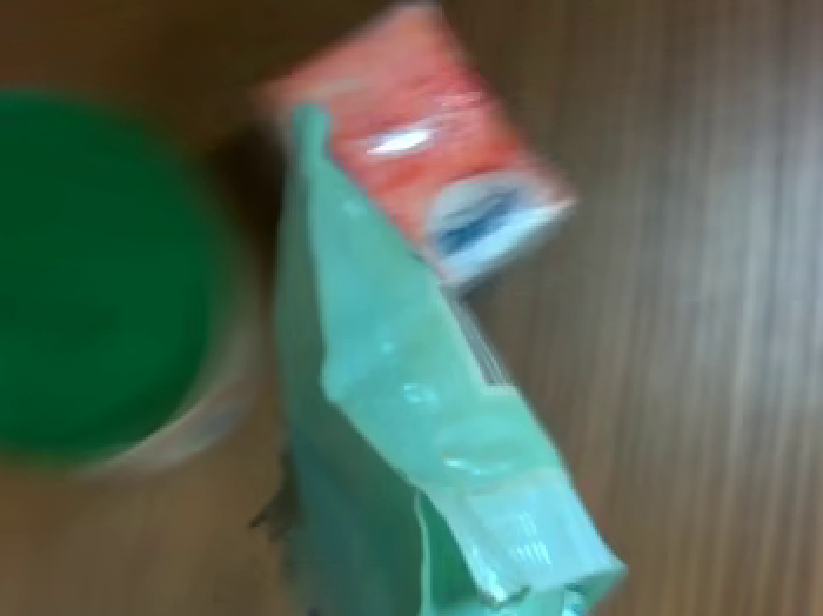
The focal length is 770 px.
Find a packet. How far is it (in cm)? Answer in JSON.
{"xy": [429, 149], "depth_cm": 20.4}
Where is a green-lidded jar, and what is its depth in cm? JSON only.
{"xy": [36, 231], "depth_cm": 13.3}
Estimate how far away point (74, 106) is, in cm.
13.6
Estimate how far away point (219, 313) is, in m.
0.140
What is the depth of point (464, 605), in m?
0.070
